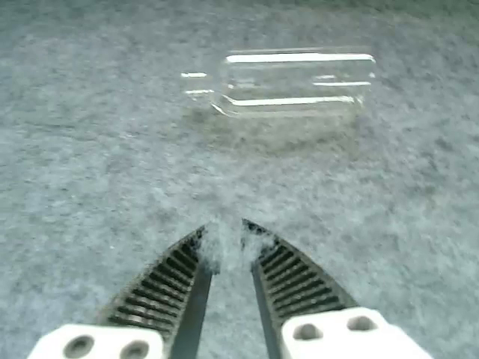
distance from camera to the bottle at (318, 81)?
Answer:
about 23.7 centimetres
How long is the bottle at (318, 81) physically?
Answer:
about 13.0 centimetres
